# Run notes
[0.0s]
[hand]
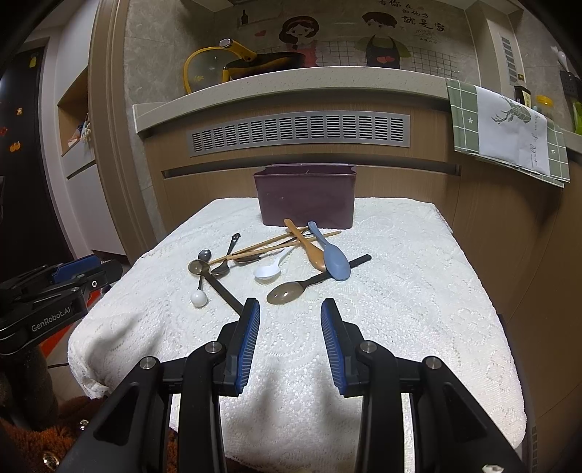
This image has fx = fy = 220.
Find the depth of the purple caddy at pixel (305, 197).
Approximately 0.392 m

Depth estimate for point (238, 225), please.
Approximately 0.462 m

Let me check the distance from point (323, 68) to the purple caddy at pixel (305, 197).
Approximately 0.303 m

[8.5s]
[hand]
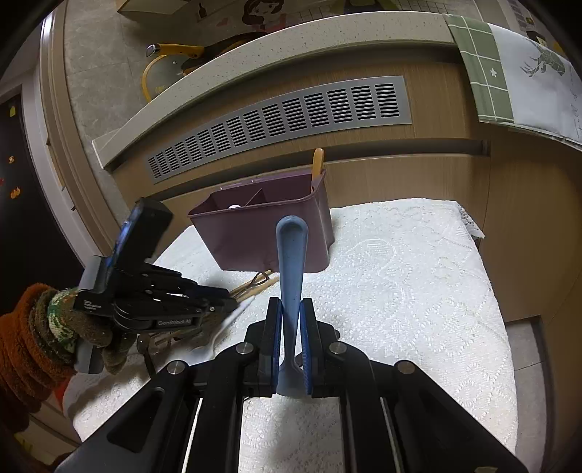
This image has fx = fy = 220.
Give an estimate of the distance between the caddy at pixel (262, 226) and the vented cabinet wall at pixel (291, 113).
Approximately 0.205 m

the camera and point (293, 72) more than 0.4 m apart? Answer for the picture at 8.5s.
No

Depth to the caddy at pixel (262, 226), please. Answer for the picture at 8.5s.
Approximately 0.259 m

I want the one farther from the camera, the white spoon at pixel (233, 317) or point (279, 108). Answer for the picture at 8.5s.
Point (279, 108)

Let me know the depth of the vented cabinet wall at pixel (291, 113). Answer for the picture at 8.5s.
Approximately 0.318 m

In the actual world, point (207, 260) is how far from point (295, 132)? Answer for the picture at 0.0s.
Approximately 0.356 m

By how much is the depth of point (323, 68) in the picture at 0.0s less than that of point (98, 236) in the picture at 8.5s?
0.163 m

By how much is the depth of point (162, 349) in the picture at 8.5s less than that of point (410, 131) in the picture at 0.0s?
0.176 m

